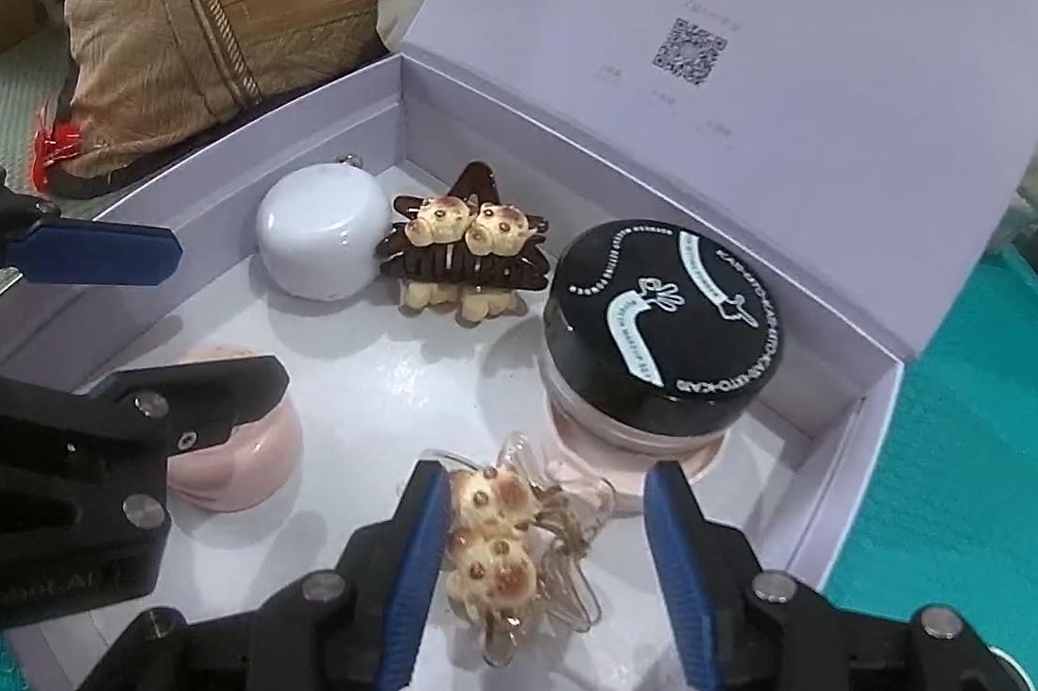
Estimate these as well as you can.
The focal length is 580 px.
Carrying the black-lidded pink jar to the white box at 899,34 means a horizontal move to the right in the frame.
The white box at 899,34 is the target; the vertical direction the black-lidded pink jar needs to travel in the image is up.
